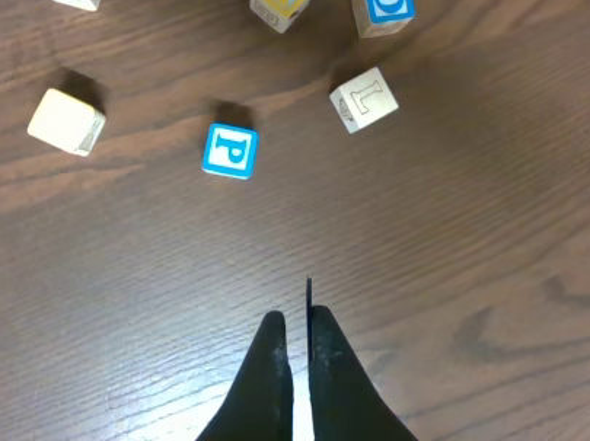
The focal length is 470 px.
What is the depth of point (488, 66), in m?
0.352
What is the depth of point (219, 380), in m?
0.315
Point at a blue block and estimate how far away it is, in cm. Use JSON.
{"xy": [230, 141], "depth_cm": 29.3}
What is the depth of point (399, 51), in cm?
34.4
